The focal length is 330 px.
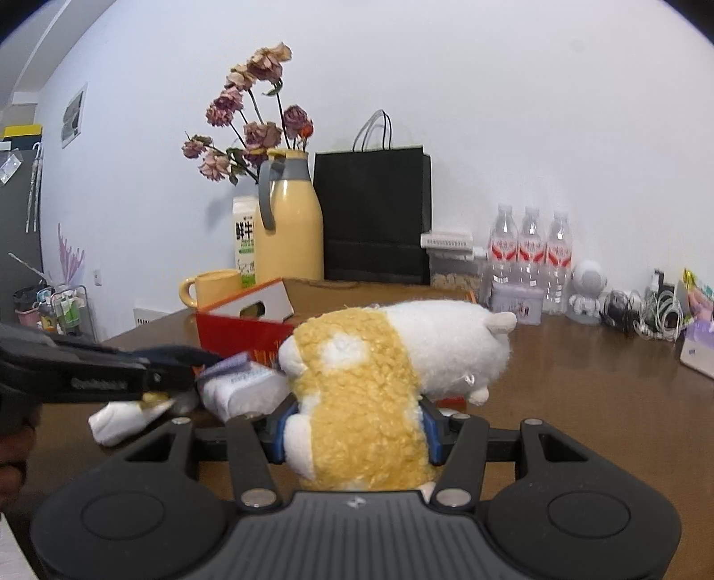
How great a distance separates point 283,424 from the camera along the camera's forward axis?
102mm

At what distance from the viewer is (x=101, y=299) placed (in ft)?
4.388

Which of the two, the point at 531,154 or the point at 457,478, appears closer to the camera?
the point at 457,478

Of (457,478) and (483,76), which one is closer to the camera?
(457,478)

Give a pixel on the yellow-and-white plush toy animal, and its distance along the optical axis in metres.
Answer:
(379, 357), 0.123 metres

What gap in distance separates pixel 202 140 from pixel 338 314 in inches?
31.86

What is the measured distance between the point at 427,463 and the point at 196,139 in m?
0.889

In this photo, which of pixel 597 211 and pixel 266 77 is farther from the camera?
pixel 597 211

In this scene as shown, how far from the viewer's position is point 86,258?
131.5 cm

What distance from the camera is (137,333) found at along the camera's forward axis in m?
0.498

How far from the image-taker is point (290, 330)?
34.3 centimetres

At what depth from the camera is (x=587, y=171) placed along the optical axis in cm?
55.1

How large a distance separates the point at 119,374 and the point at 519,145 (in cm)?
78.6

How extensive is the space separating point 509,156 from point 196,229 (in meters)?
0.944

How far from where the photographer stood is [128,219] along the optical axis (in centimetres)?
110.0

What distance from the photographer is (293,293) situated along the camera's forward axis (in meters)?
0.590

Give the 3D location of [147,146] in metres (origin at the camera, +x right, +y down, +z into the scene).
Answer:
(-0.813, -0.679, 0.961)

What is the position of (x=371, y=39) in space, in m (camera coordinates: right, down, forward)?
(0.036, -0.722, 0.616)
